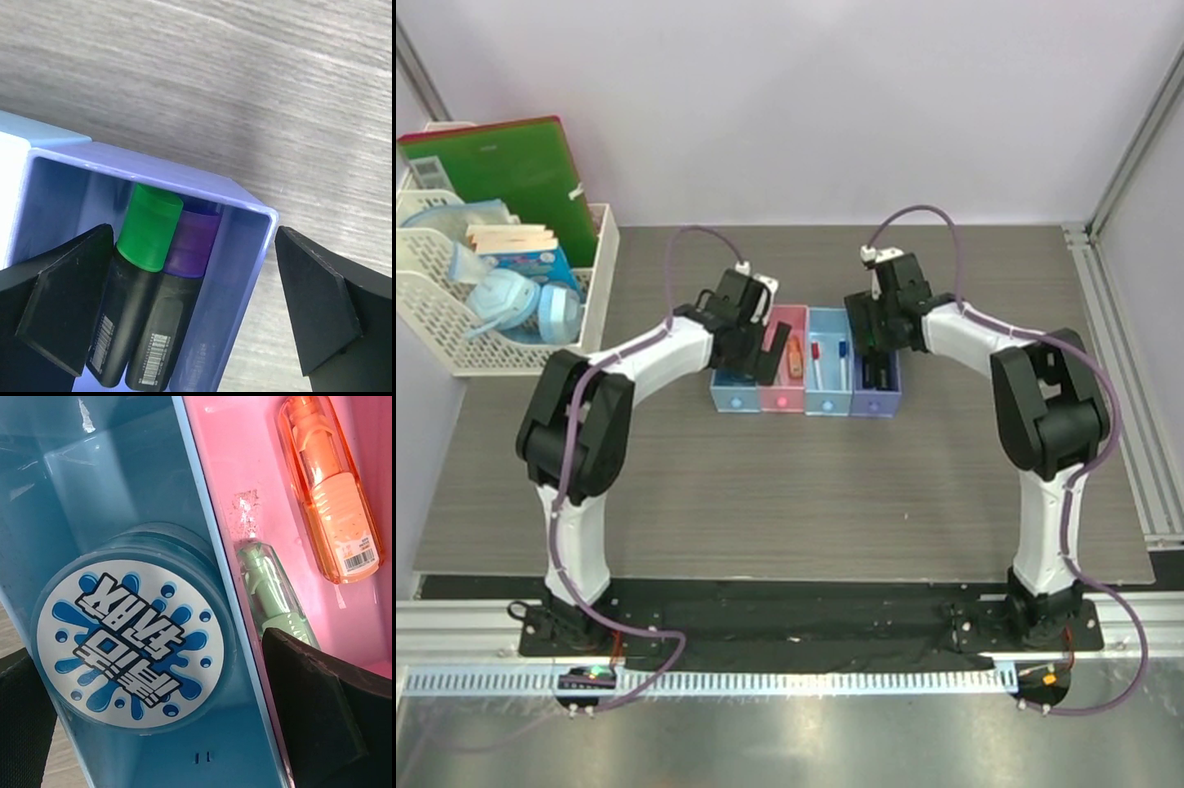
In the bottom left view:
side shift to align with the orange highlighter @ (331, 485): Right: 3 in.
